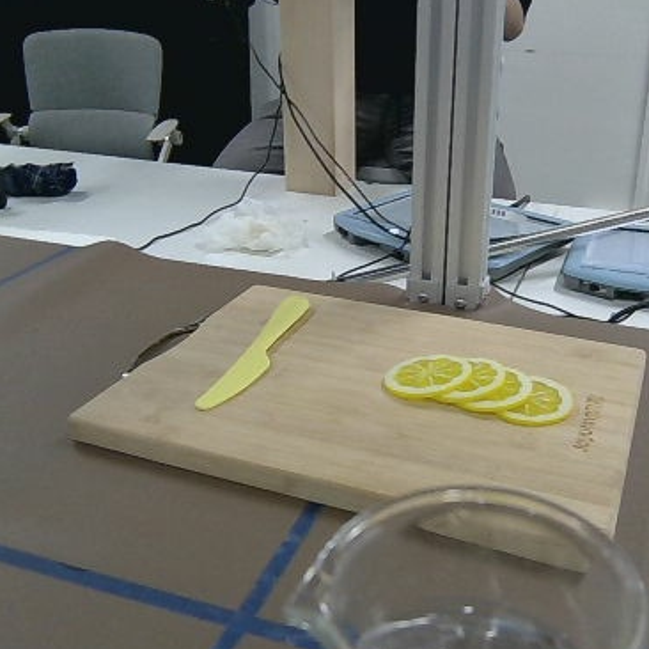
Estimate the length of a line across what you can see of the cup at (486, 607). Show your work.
Physical size ≈ 5.2 cm
Edge pixels: (289, 607), (648, 607)
Size in the image = 648 − 289 = 359 px
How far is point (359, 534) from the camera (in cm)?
14.3
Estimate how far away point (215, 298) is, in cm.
72.4
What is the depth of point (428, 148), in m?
0.652
